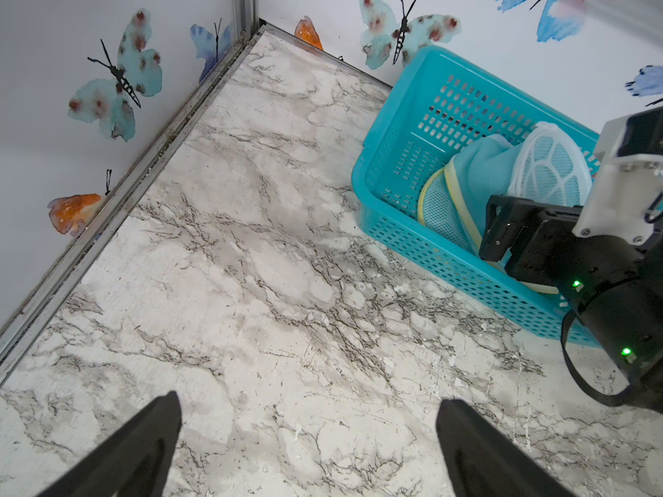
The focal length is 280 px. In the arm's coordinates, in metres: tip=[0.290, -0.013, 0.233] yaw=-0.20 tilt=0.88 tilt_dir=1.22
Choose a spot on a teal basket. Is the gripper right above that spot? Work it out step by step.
Teal basket: at (448, 104)
Going straight down, the gripper lands at: (270, 388)
Gap right in the image ≈ 0.231 m
Gap up in the image ≈ 0.345 m
Image right, in the arm's axes = (cos(yaw), sin(yaw)) = (cos(-0.20), sin(-0.20)) = (0.980, -0.199)
Image up, in the arm's axes = (-sin(yaw), cos(yaw)) = (0.199, 0.980)
Move = gap right · image right + gap up · image up = 0.231 · (0.980, -0.199) + 0.345 · (0.199, 0.980) = (0.295, 0.292) m
Goal = tip + move = (0.290, -0.013) + (0.295, 0.292) = (0.585, 0.279) m
Length of the move = √(0.295² + 0.292²) = 0.415 m
Lined up (within 0.02 m)? 0.415 ≥ 0.02, so no
